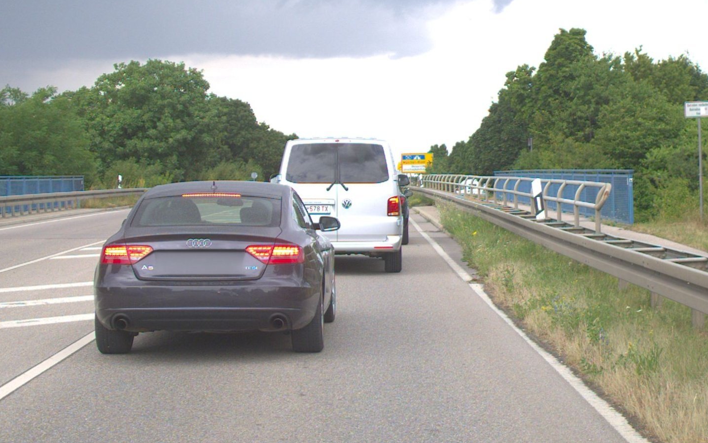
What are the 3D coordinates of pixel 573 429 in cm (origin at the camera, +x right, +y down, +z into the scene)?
(127, 119, 978)

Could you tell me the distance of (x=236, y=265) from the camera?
1296 centimetres

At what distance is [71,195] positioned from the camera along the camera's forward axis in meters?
56.7

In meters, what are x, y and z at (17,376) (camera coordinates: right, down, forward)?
(-2.46, 1.13, 12.46)

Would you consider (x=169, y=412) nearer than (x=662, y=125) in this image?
Yes

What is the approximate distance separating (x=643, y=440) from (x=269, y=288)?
4.10 m

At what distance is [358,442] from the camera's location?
9.47 m

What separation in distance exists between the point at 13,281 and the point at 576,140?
5025 cm

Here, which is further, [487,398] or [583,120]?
[583,120]

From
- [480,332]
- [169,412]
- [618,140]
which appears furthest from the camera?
[618,140]

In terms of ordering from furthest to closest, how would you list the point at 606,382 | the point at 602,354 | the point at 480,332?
the point at 480,332 → the point at 602,354 → the point at 606,382

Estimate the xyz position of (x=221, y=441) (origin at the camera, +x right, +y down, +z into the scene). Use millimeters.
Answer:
(-738, 1215, 9489)

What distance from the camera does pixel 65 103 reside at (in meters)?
70.4

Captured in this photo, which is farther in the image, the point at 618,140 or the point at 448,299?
the point at 618,140

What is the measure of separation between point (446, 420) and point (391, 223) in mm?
13716

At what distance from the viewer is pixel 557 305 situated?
16353 millimetres

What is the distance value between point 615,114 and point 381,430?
61335 mm

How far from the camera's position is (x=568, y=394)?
11.3m

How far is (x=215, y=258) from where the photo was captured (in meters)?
12.9

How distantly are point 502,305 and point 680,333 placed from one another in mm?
5783

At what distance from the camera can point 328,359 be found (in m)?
13.3

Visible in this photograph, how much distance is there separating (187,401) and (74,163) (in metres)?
56.7

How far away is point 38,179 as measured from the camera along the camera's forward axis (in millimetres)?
57033
